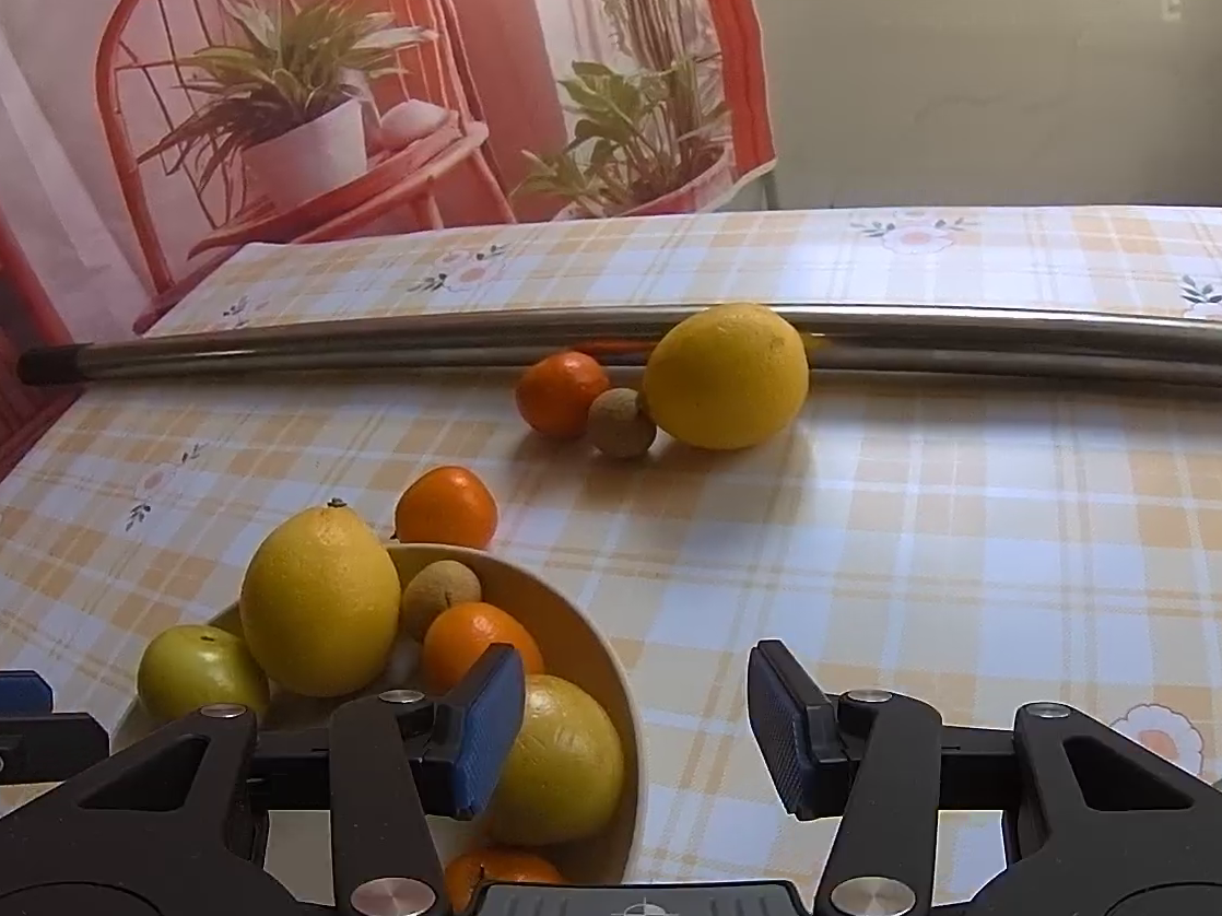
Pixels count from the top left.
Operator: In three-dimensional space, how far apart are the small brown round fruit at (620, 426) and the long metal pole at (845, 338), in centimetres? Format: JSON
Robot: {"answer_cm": 10.0}
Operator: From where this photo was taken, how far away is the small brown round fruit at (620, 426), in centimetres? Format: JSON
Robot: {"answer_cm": 32.2}
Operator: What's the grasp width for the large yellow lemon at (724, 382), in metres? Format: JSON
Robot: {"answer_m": 0.062}
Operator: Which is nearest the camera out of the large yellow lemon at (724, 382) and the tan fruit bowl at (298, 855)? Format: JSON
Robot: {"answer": "tan fruit bowl"}
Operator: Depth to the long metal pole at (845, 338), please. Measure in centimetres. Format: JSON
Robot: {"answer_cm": 32.7}
